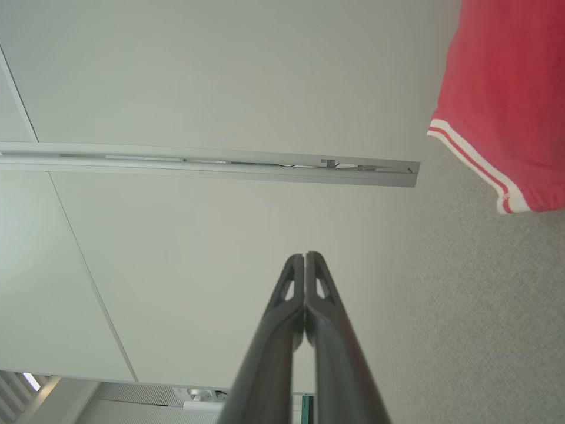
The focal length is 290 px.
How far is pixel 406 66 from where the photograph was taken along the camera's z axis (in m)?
0.635

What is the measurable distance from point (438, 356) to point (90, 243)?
3.294 ft

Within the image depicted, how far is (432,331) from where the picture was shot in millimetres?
296

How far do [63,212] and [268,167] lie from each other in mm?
632

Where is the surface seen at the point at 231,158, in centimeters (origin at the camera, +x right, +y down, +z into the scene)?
(-13.2, -13.8, 77.8)

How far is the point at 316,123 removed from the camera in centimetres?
71.2

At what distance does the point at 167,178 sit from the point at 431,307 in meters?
0.725

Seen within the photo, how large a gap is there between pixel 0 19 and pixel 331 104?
0.782 meters

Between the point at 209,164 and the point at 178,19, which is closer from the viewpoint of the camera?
the point at 178,19

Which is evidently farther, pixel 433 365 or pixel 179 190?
pixel 179 190

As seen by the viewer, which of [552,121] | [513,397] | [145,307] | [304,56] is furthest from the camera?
[145,307]

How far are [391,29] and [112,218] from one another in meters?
0.877

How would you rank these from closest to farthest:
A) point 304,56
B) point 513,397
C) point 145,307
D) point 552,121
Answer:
point 552,121, point 513,397, point 304,56, point 145,307

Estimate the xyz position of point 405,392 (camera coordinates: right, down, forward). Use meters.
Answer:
(0.161, 0.237, 0.351)

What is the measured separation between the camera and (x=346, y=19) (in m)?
0.619

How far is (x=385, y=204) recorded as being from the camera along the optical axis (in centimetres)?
76.1

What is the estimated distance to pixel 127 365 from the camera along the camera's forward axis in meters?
1.144

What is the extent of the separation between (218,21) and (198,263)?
0.639m

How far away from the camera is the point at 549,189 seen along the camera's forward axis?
146 mm

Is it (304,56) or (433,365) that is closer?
(433,365)

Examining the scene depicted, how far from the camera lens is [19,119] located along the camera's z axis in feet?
2.566

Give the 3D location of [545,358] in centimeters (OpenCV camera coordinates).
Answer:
(16.2, 9.0, 15.7)

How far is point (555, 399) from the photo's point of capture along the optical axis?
146 mm
